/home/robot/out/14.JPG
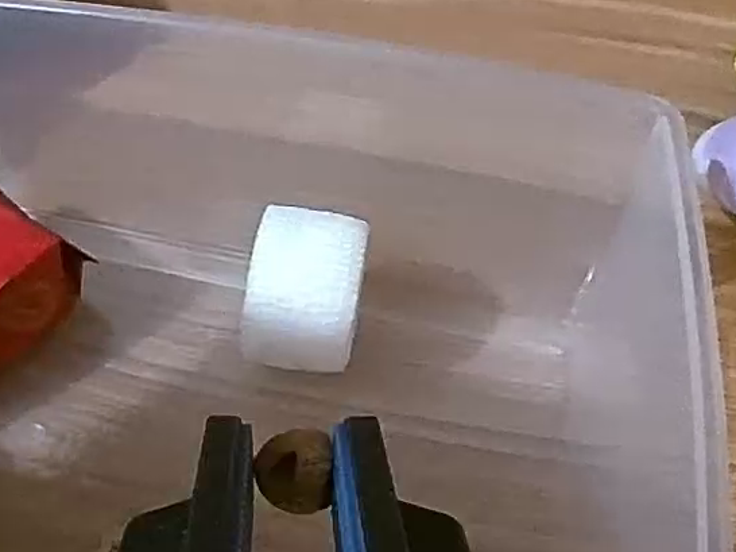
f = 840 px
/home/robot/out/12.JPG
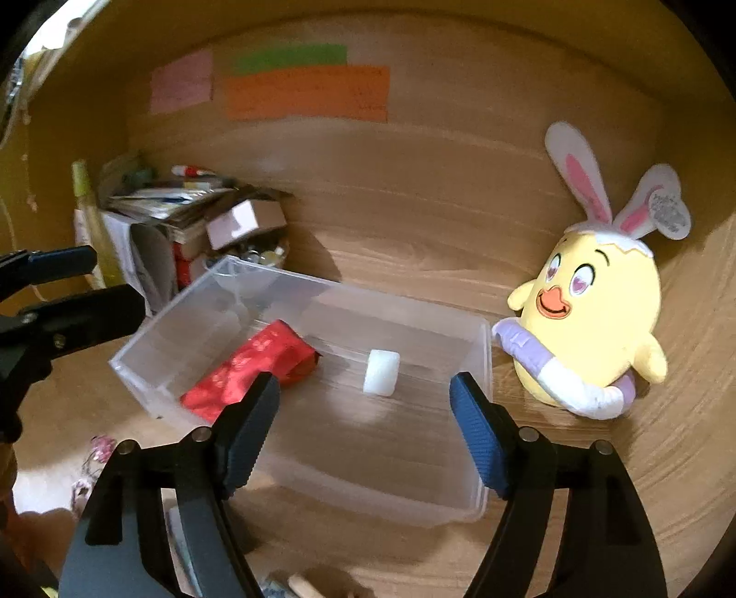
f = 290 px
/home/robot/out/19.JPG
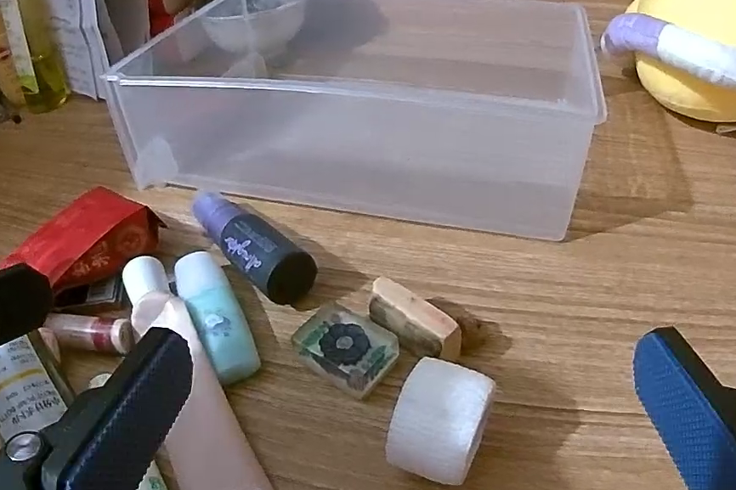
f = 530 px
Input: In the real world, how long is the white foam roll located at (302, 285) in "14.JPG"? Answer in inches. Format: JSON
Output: {"result_in": 1.5}
